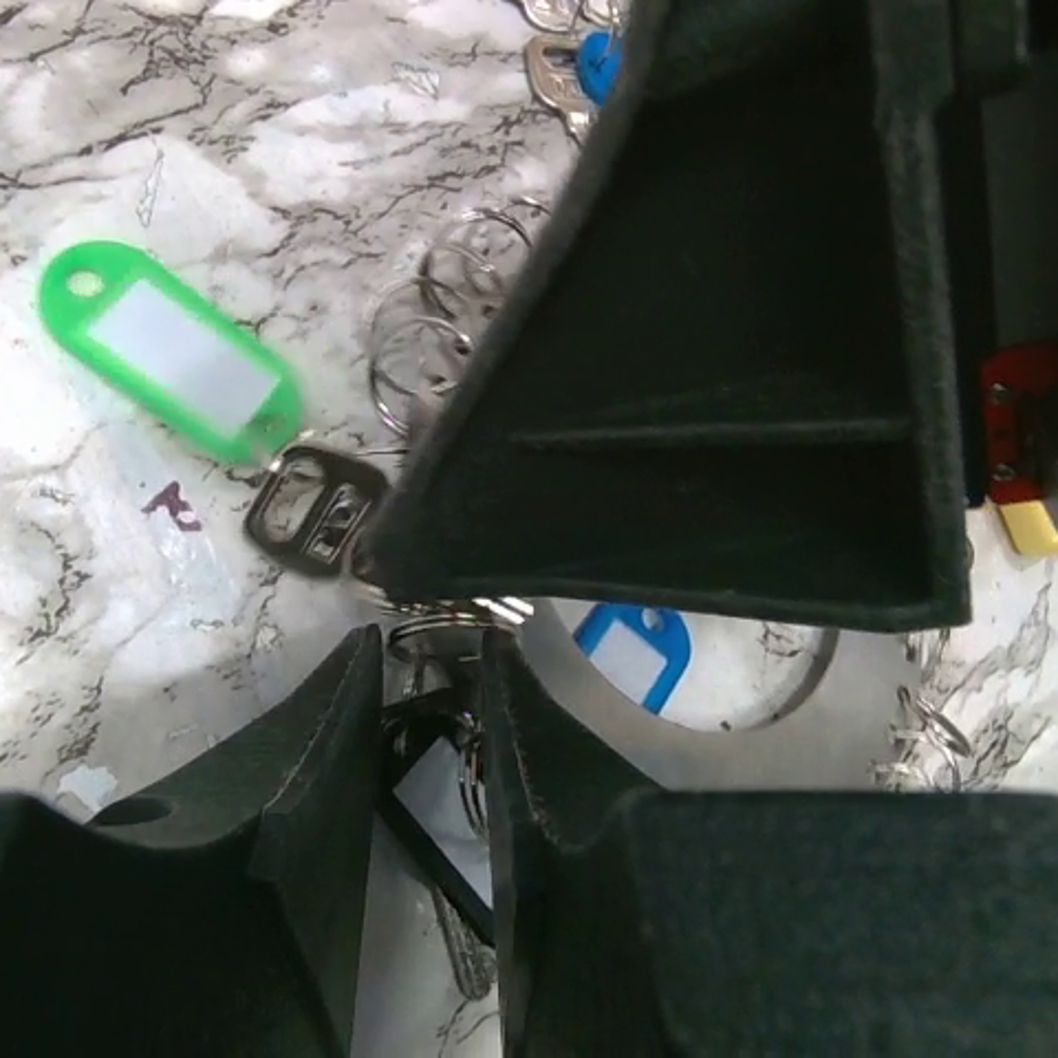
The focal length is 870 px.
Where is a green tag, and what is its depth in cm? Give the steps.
Position in the image: (122, 314)
Edge pixels: (54, 262), (287, 440)
Size in the image = sqrt((287 - 54)^2 + (440 - 262)^2) = 293 px
Actual size: about 4.9 cm
Distance = focal length * actual size / size in the image = 870 * 4.9 / 293 = 14.5 cm
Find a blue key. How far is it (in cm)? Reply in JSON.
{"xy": [655, 627], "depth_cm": 18.4}
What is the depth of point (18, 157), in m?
0.15
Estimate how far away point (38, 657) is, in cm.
13.1
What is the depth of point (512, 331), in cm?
10.4
